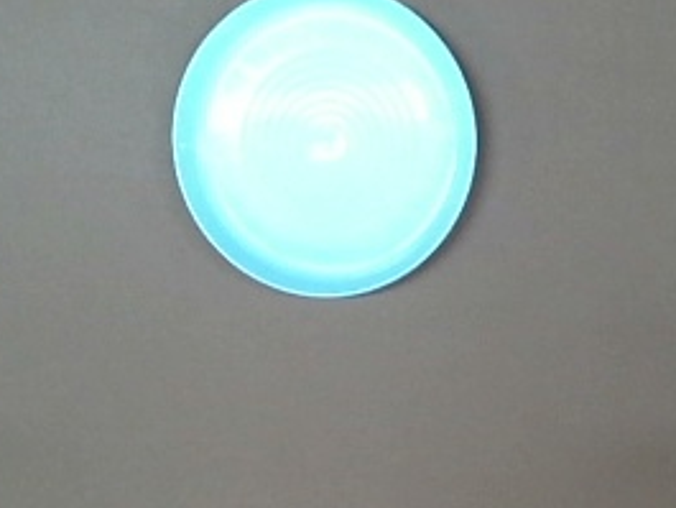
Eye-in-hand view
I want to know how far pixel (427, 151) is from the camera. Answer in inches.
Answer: ~23.9 in
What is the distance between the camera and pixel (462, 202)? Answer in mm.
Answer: ~600 mm
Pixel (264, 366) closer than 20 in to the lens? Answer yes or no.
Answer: no
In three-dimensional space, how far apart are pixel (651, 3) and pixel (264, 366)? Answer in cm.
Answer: ~32.5 cm
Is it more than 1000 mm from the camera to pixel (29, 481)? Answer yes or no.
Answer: no
